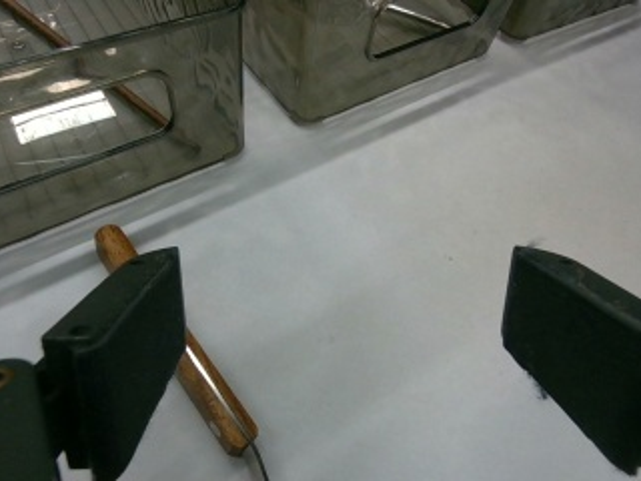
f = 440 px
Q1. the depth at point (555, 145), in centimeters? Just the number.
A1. 24.7

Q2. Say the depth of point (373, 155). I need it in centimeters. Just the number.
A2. 22.7

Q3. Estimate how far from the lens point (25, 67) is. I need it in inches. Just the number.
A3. 4.9

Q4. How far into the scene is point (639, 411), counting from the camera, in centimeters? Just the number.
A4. 6.7

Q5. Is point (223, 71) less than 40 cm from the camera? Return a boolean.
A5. true

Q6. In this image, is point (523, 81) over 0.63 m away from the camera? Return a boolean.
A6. false

